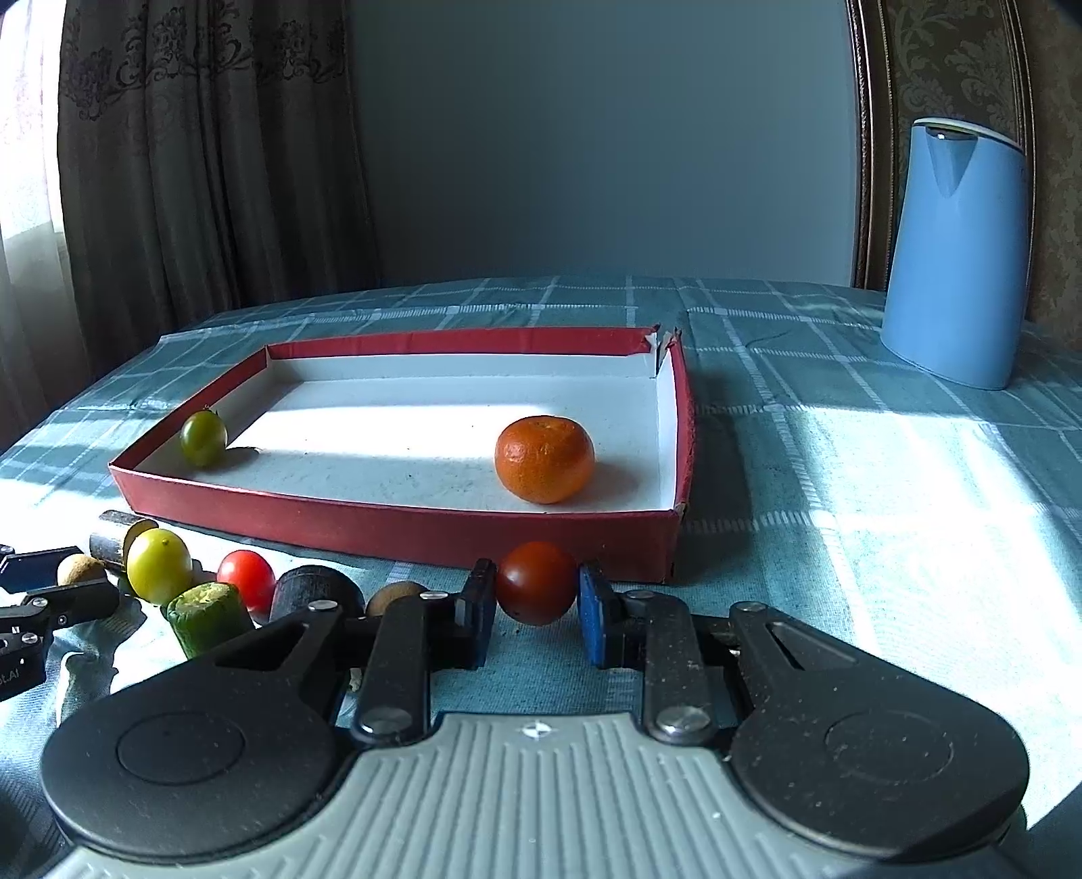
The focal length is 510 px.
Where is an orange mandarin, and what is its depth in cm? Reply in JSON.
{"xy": [545, 458], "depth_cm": 21.4}
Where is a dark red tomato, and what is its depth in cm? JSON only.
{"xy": [538, 583], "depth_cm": 12.5}
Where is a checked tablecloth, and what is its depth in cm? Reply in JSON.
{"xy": [846, 487], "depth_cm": 21.9}
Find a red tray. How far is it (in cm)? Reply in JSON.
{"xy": [406, 531], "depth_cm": 18.8}
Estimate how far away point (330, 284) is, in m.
1.220
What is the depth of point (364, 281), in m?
1.343
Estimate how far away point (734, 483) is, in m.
0.233
